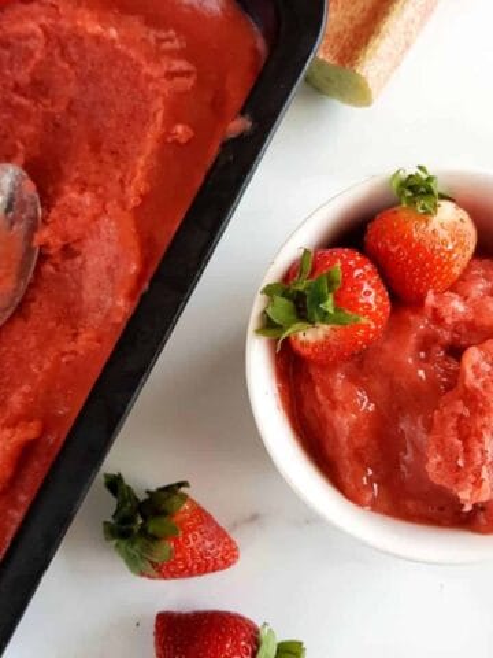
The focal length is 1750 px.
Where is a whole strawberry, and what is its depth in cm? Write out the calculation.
Pixel: (166, 533)
Endpoints: (106, 485), (233, 564)
Span in the image = sqrt((233 - 106)**2 + (564 - 485)**2) = 150 px
True span ~ 4.5 cm
Depth = focal length * true span / span in the image = 1750 * 4.5 / 150 = 52.5 cm
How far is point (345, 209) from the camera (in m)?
0.499
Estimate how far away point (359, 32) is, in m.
0.533
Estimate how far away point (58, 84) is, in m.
0.505
